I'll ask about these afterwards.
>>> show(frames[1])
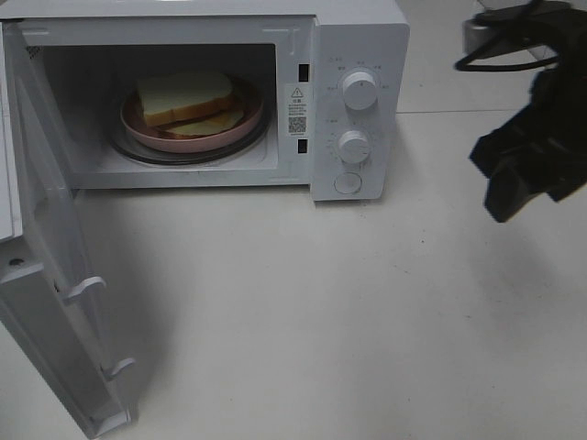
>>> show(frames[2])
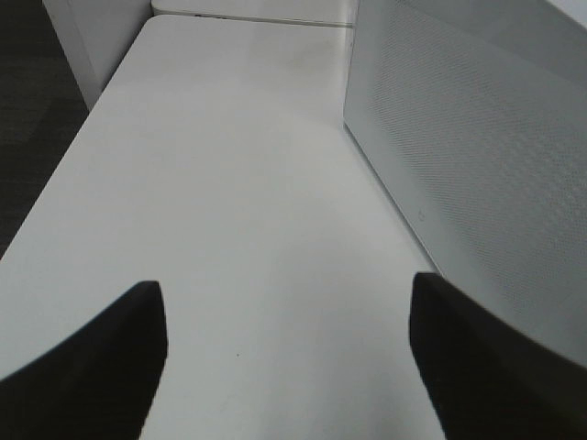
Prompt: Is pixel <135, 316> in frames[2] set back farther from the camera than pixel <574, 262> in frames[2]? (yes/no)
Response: No

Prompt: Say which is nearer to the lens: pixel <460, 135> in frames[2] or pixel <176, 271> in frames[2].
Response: pixel <460, 135> in frames[2]

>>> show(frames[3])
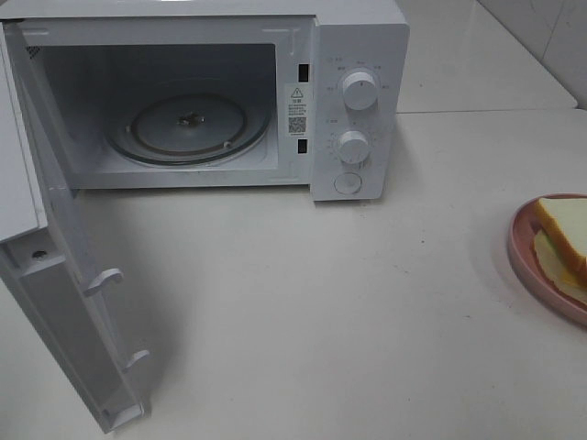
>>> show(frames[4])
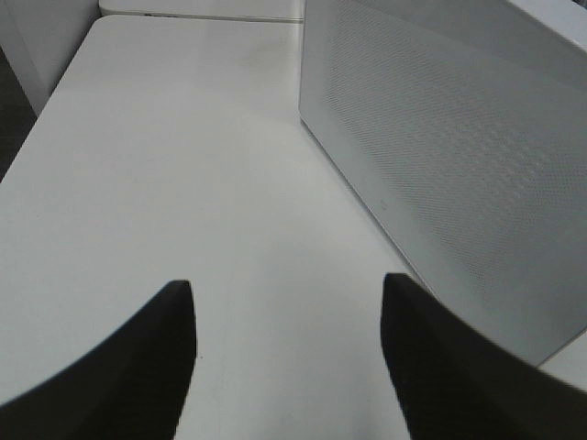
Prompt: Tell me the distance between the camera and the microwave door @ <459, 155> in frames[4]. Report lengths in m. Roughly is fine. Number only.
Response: 0.31

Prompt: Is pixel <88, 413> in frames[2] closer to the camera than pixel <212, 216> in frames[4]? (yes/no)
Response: Yes

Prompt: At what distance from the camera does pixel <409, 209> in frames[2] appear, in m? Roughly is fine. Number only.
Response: 0.44

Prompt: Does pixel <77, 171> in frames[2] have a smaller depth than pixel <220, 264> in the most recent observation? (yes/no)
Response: No

